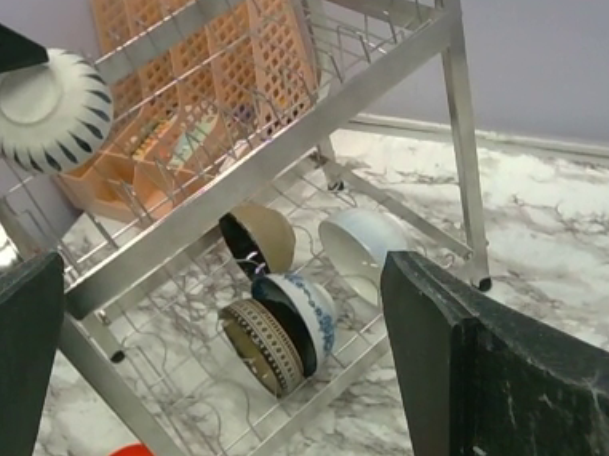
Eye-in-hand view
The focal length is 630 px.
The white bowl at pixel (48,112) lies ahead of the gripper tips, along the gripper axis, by 27.9 cm.
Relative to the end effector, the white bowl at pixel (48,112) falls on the left.
